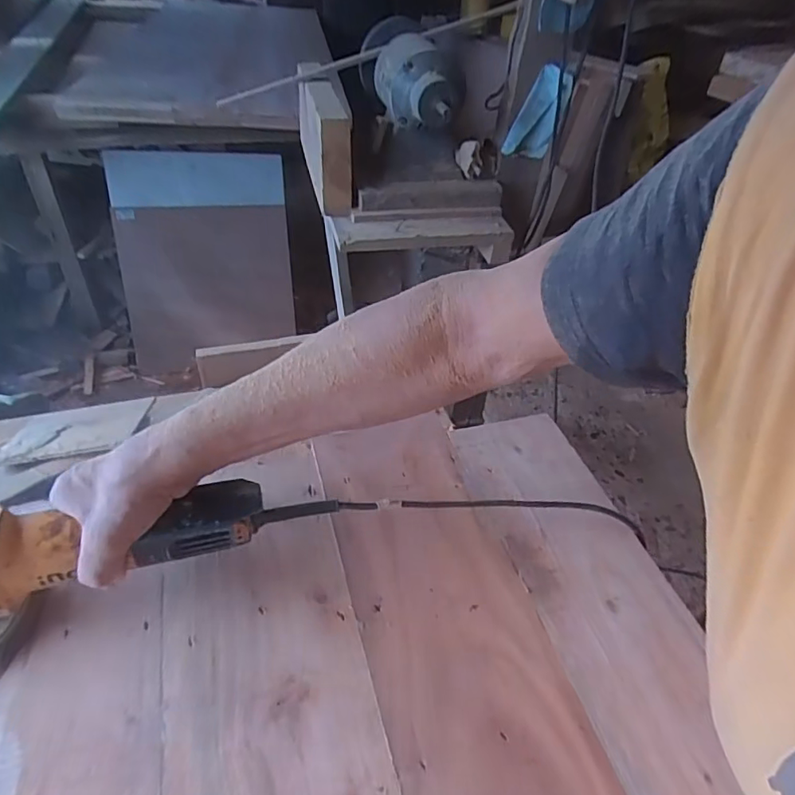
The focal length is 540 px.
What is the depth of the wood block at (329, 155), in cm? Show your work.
Edges: (326, 77), (329, 216)
Physical span ≈ 24.8 cm
Span in the image = √((329 - 326)² + (216 - 77)²) = 139 px
Distance from the camera = focal length · physical span / span in the image = 540 · 24.8 / 139 = 96.3 cm
